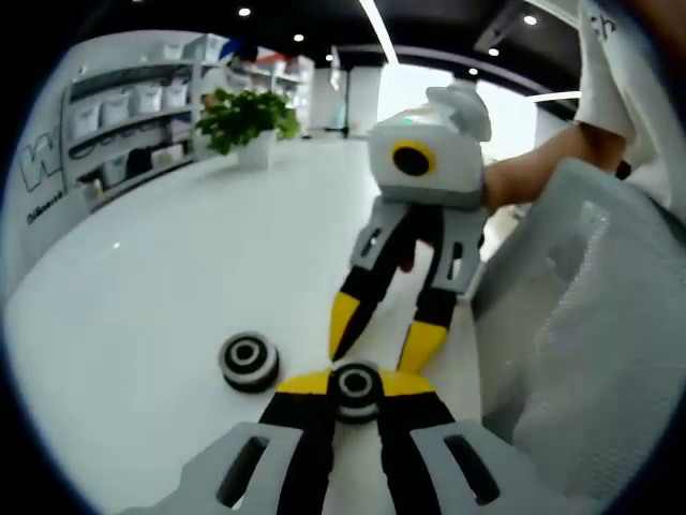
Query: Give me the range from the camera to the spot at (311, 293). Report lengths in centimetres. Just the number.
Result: 21.2
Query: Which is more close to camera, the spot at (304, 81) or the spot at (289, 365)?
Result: spot at (289, 365)
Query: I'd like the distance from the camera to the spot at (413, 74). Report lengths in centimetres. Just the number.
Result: 365.5
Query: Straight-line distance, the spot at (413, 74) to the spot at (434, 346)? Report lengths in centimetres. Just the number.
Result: 570.5
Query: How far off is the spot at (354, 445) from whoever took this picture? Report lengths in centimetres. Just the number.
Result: 10.3
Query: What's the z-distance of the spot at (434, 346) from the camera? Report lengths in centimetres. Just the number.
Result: 11.8
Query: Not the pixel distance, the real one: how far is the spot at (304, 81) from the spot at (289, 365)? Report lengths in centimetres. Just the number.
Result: 499.9
